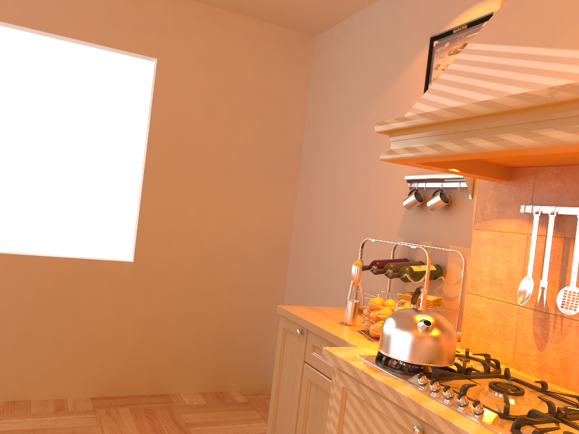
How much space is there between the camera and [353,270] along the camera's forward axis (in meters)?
2.21

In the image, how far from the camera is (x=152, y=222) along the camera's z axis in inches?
134

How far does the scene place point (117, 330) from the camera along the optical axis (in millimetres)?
3339

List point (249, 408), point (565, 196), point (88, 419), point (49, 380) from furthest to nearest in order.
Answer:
point (249, 408) > point (49, 380) > point (88, 419) > point (565, 196)

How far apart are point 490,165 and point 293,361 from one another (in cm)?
123

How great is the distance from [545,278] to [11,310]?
9.55ft

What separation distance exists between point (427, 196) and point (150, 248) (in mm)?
1874

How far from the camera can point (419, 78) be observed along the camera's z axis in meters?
2.67

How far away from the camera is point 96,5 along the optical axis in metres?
3.18

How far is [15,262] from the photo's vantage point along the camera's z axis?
3062 mm

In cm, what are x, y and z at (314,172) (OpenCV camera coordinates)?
(18, -32, 363)

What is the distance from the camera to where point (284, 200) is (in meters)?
3.81

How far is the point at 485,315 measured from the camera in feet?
6.33

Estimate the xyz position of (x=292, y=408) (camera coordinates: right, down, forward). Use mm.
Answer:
(12, 873, 2307)

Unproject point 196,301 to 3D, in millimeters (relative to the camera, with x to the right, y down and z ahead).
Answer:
(-652, 592, 3557)

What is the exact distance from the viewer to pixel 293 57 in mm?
3779

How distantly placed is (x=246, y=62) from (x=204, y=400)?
7.82 feet

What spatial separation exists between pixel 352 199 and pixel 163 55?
62.4 inches

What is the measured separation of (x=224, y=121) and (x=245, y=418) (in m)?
2.00

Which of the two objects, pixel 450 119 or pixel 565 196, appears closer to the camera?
pixel 450 119

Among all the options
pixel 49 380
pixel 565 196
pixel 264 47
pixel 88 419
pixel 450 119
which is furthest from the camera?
pixel 264 47

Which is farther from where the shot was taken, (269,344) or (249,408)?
(269,344)

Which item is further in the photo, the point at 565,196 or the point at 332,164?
the point at 332,164
